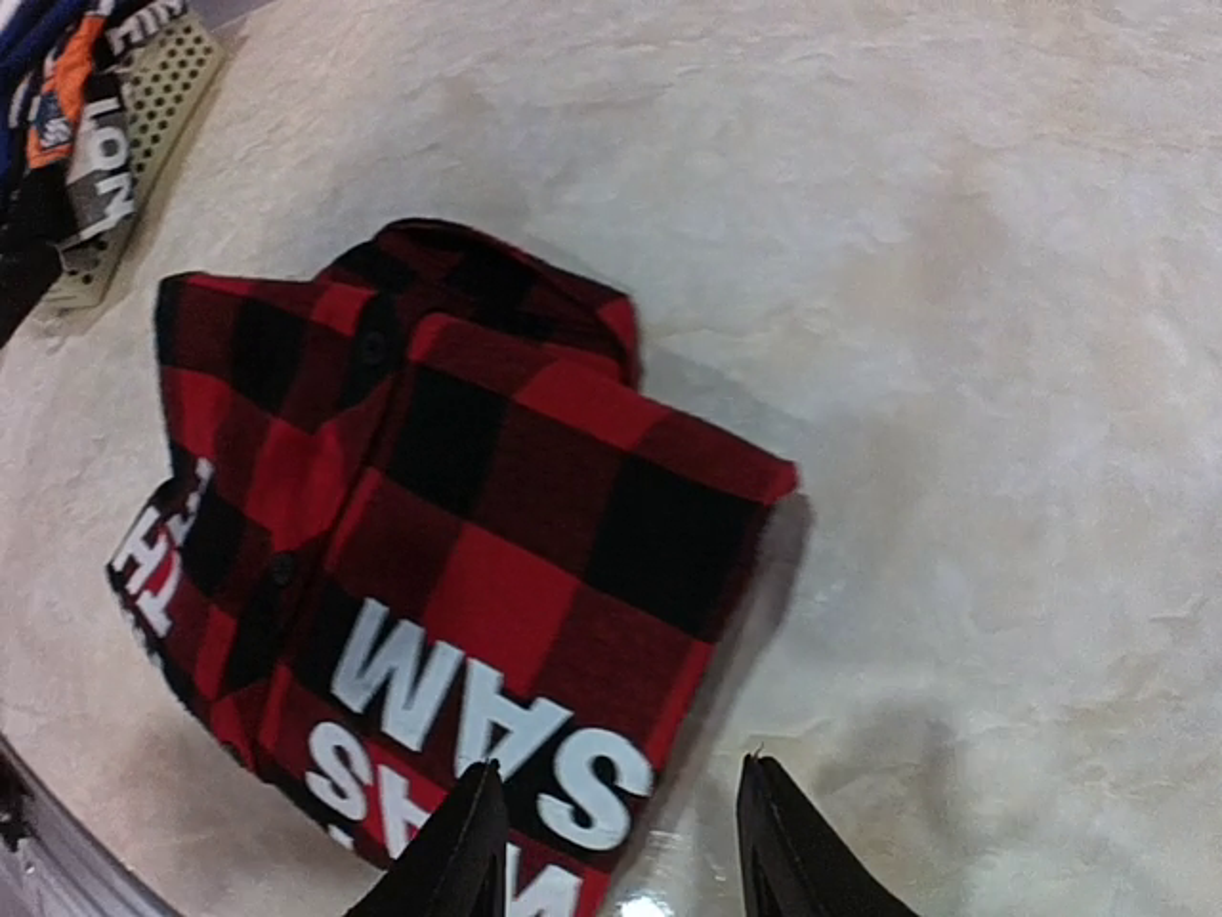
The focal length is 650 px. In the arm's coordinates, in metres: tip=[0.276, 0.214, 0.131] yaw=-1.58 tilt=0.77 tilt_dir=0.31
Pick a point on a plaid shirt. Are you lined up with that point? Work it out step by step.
Plaid shirt: at (426, 553)
Going straight down, the gripper lands at: (725, 710)
Gap right in the image: about -0.079 m
Gap up in the image: about 0.051 m
Image right, in the arm's axes = (cos(yaw), sin(yaw)) = (cos(-1.58), sin(-1.58)) = (-0.009, -1.000)
Image up, in the arm's axes = (-sin(yaw), cos(yaw)) = (1.000, -0.009)
Move = gap right * image right + gap up * image up = -0.079 * (-0.009, -1.000) + 0.051 * (1.000, -0.009) = (0.052, 0.079) m
New position = tip + move = (0.276, 0.214) + (0.052, 0.079) = (0.328, 0.293) m
Distance to move = sqrt(0.052^2 + 0.079^2) = 0.095 m
Lined up (within 0.02 m)? 0.095 >= 0.02, so no
